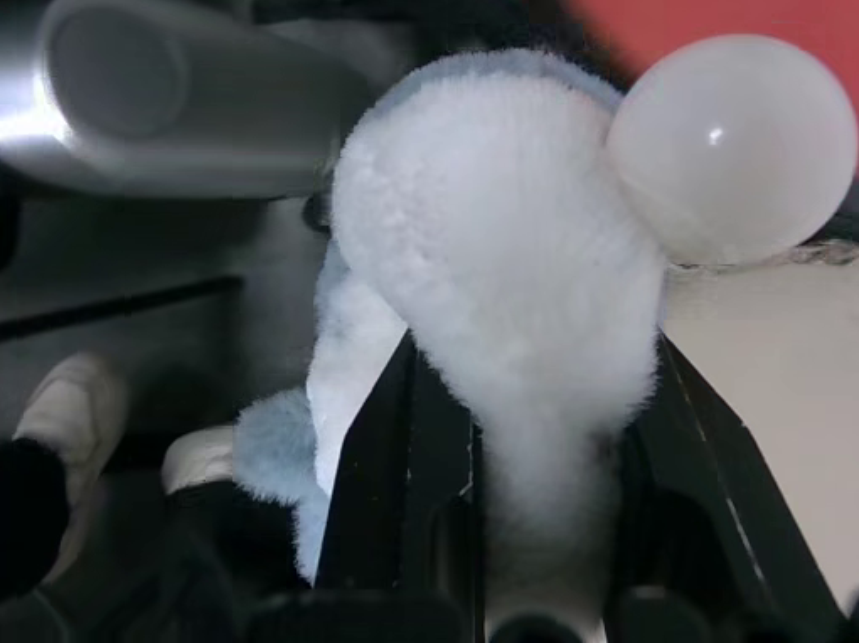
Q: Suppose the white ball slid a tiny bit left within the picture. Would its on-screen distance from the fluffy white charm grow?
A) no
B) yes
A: A)
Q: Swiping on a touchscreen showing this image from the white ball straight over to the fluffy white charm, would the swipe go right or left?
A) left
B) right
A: A)
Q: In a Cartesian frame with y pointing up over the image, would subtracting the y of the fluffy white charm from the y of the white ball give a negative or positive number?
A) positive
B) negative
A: A)
